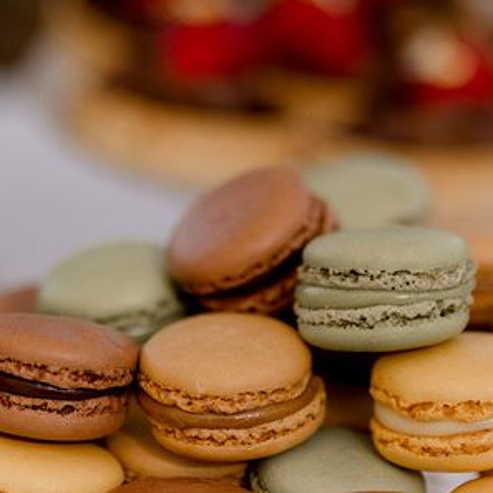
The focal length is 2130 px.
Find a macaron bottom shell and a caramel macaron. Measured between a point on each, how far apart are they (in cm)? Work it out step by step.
Macaron bottom shell: at (241, 437), depth ≈ 51.7 cm
Caramel macaron: at (229, 387), depth ≈ 51.5 cm
Gap in the image plane ≈ 1.2 cm
Depth gap = 51.7 - 51.5 = 0.2 cm
Distance = sqrt(gap in the image plane^2 + depth gap^2) = sqrt(1.2^2 + 0.2^2) = 1.2 cm
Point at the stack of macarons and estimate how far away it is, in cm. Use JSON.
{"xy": [258, 445], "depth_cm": 51.8}
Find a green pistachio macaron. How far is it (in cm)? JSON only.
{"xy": [384, 289], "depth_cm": 52.4}
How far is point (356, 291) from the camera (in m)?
0.522
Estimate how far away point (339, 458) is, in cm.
53.0
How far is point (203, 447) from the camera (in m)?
0.518
